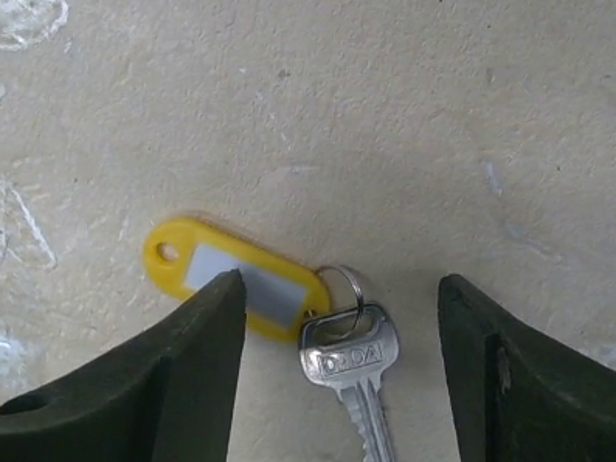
### If the key near (348, 365)'s image x-coordinate (increasing rightward) were mistakenly reported using the yellow tag near (186, 251)'s, would the value be too large or too small?
too small

### One person says the yellow tag near (186, 251) is left of the key near (348, 365) in the camera view; another says right. Which word did the correct person use: right or left?
left

